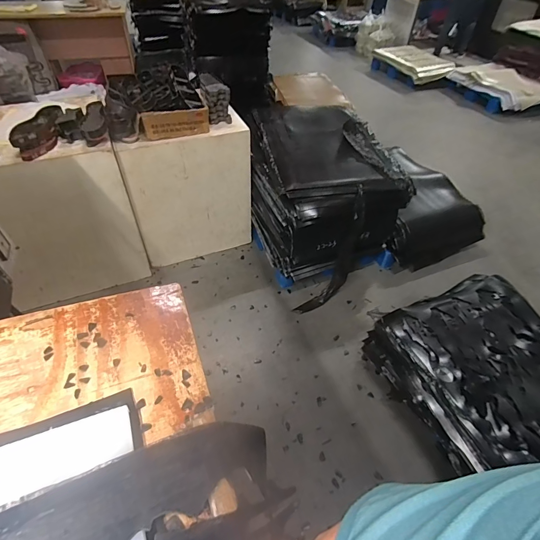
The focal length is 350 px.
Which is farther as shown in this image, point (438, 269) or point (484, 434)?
point (438, 269)

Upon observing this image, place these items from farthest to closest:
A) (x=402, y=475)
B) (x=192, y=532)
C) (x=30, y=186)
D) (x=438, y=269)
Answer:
1. (x=438, y=269)
2. (x=30, y=186)
3. (x=402, y=475)
4. (x=192, y=532)

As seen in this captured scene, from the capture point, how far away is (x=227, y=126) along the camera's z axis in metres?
1.651

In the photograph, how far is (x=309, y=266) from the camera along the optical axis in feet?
5.659

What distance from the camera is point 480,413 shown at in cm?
110.4

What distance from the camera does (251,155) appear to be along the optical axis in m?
1.719

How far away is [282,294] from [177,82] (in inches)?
44.53

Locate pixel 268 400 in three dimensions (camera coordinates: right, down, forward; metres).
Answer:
(-0.005, 0.544, 1.440)

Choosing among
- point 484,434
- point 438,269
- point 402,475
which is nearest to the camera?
point 484,434

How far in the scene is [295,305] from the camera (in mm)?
1811

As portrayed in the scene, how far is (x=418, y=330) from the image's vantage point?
1313 millimetres

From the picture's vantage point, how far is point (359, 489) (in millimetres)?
1235

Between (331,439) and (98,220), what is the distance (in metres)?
1.392

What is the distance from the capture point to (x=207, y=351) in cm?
157.6

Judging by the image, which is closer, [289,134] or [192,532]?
[192,532]

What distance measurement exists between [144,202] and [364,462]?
1.454m

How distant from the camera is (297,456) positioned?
1.300 meters

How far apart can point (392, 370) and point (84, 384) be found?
1181 millimetres

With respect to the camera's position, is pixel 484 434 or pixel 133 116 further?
pixel 133 116

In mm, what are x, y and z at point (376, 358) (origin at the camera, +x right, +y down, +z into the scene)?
(453, 376, 1470)

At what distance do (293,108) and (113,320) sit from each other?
5.936 ft

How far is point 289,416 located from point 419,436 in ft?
1.637

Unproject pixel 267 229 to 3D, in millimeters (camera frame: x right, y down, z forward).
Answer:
(-14, -208, 1757)
